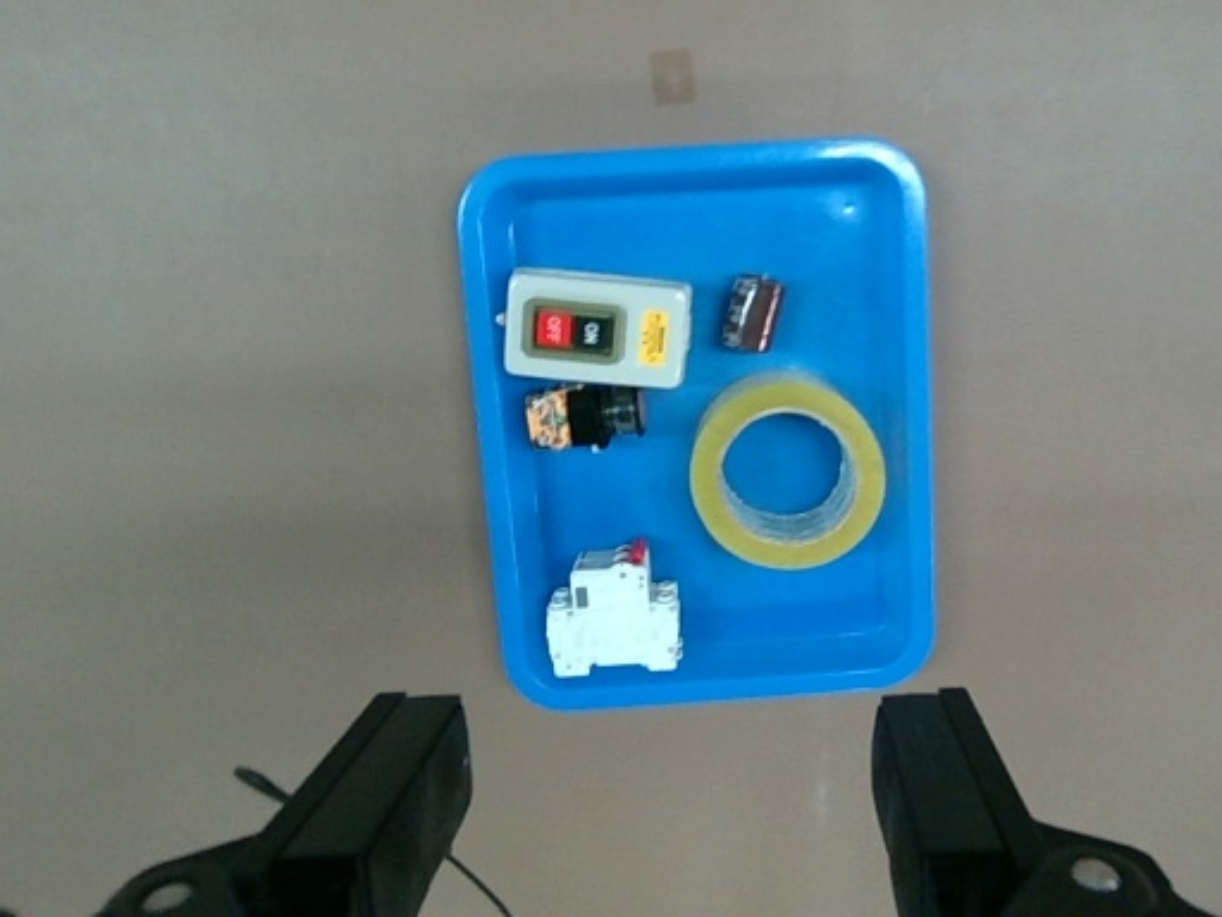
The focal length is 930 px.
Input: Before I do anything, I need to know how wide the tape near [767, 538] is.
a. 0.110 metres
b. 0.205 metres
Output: a
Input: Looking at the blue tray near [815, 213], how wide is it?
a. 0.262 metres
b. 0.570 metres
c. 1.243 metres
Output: a
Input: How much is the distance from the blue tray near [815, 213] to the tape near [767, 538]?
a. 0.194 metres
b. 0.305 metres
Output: a
